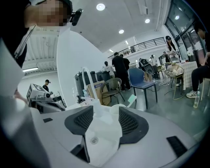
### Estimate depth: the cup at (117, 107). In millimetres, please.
229 millimetres, roughly.

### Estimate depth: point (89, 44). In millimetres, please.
2395 millimetres, roughly.

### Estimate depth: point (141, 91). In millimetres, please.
1523 millimetres, roughly.

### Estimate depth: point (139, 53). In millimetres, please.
4150 millimetres, roughly.

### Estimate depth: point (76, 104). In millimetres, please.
530 millimetres, roughly.

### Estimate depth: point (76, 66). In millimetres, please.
1429 millimetres, roughly.

